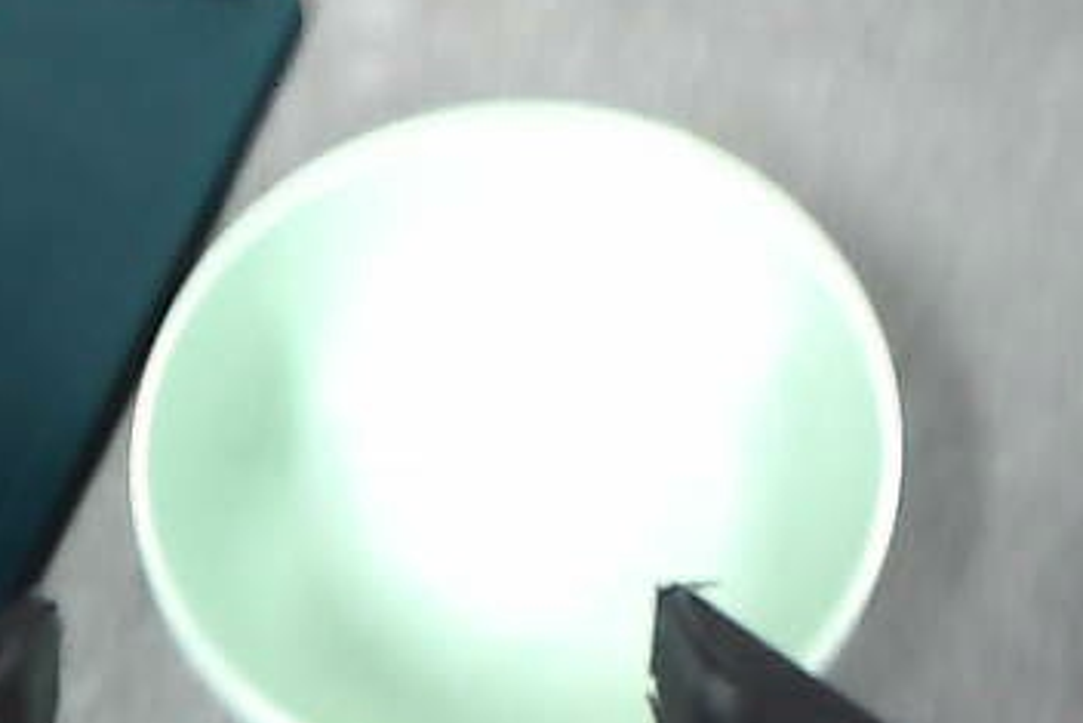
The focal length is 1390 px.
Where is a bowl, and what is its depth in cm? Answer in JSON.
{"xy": [524, 364], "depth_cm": 31.6}
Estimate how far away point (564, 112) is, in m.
0.348
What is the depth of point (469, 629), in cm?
28.9
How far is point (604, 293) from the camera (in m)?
0.317
